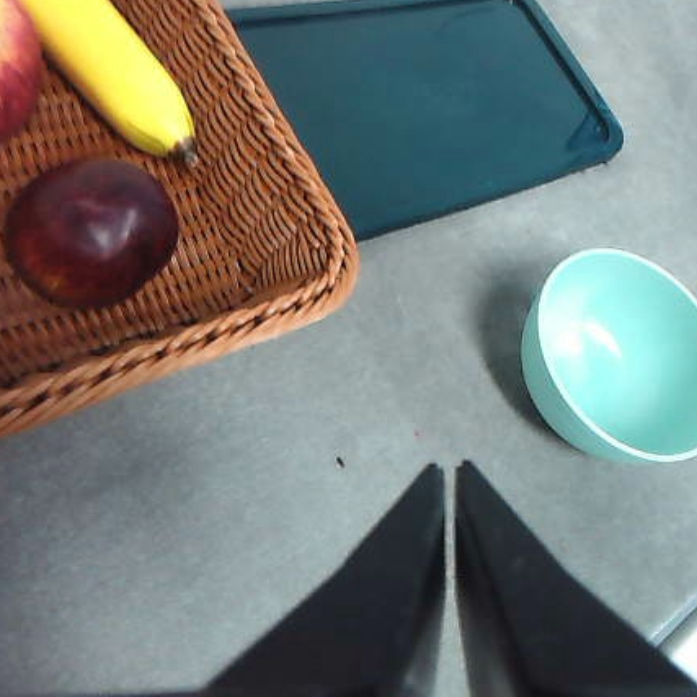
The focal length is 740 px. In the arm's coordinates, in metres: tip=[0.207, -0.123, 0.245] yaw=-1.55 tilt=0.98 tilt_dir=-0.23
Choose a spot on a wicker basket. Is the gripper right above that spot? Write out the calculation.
Wicker basket: at (268, 199)
Where the gripper would land: (259, 668)
Gap right in the image ≈ -0.031 m
Gap up in the image ≈ 0.193 m
Image right, in the arm's axes = (cos(yaw), sin(yaw)) = (cos(-1.55), sin(-1.55)) = (0.021, -1.000)
Image up, in the arm's axes = (-sin(yaw), cos(yaw)) = (1.000, 0.021)
Move = gap right × image right + gap up × image up = -0.031 × (0.021, -1.000) + 0.193 × (1.000, 0.021) = (0.192, 0.035) m
Target = tip + move = (0.207, -0.123) + (0.192, 0.035) = (0.399, -0.088) m
Length of the move = √(0.192² + 0.035²) = 0.195 m
Lined up (within 0.02 m)? 0.195 ≥ 0.02, so no
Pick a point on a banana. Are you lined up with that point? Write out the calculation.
Banana: at (82, 28)
Where the gripper would land: (259, 668)
Gap right in the image ≈ -0.126 m
Gap up in the image ≈ 0.252 m
Image right, in the arm's axes = (cos(yaw), sin(yaw)) = (cos(-1.55), sin(-1.55)) = (0.021, -1.000)
Image up, in the arm's axes = (-sin(yaw), cos(yaw)) = (1.000, 0.021)
Move = gap right × image right + gap up × image up = -0.126 × (0.021, -1.000) + 0.252 × (1.000, 0.021) = (0.249, 0.131) m
Target = tip + move = (0.207, -0.123) + (0.249, 0.131) = (0.456, 0.008) m
Length of the move = √(0.249² + 0.131²) = 0.281 m
Lined up (within 0.02 m)? 0.281 ≥ 0.02, so no
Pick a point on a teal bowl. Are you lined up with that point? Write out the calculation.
Teal bowl: at (630, 356)
Where the gripper would land: (259, 668)
Gap right in the image ≈ 0.197 m
Gap up in the image ≈ 0.178 m
Image right, in the arm's axes = (cos(yaw), sin(yaw)) = (cos(-1.55), sin(-1.55)) = (0.021, -1.000)
Image up, in the arm's axes = (-sin(yaw), cos(yaw)) = (1.000, 0.021)
Move = gap right × image right + gap up × image up = 0.197 × (0.021, -1.000) + 0.178 × (1.000, 0.021) = (0.182, -0.193) m
Target = tip + move = (0.207, -0.123) + (0.182, -0.193) = (0.389, -0.316) m
Length of the move = √(0.182² + (-0.193)²) = 0.265 m
Lined up (within 0.02 m)? 0.265 ≥ 0.02, so no
